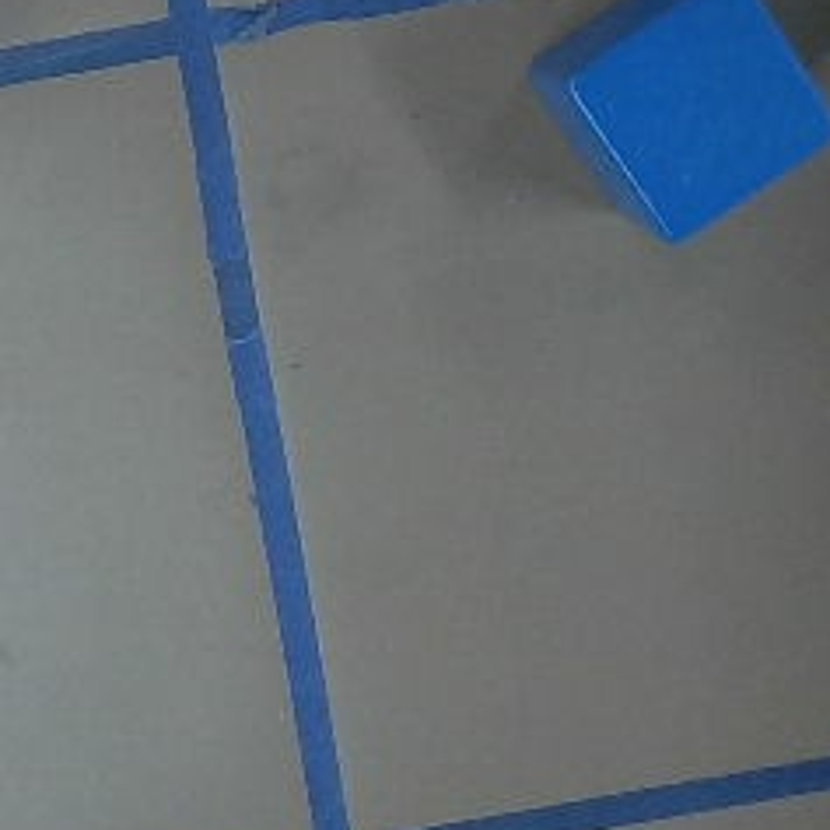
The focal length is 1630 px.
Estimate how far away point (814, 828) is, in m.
0.466
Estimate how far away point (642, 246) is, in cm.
44.1
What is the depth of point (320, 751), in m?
0.461
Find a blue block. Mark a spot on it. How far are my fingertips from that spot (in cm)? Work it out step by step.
Where the fingertips would meet: at (351, 789), depth ≈ 16.0 cm
Blue block: at (681, 96), depth ≈ 38.4 cm
Ahead = object depth − fingertip depth = 38.4 − 16.0 = 22.4 cm
Right of the fingertips ≈ 9.4 cm
Down from the fingertips ≈ -8.3 cm
Straight-line distance = √(ahead² + right² + down²) = √(22.4² + 9.4² + (-8.3)²) = 25.7 cm
